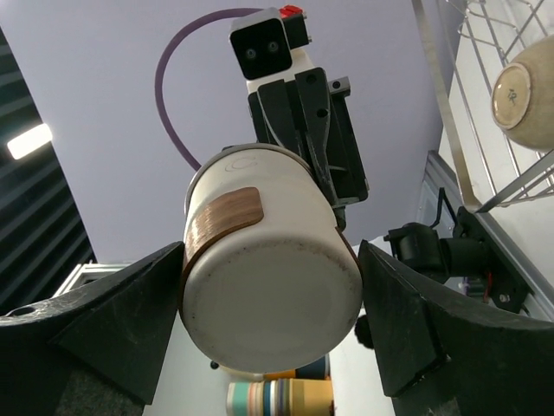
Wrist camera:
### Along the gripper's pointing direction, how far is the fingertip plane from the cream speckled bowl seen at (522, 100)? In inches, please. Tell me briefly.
Close to 7.3 inches.

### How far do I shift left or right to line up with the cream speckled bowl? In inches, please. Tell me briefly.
8.5 inches right, roughly.

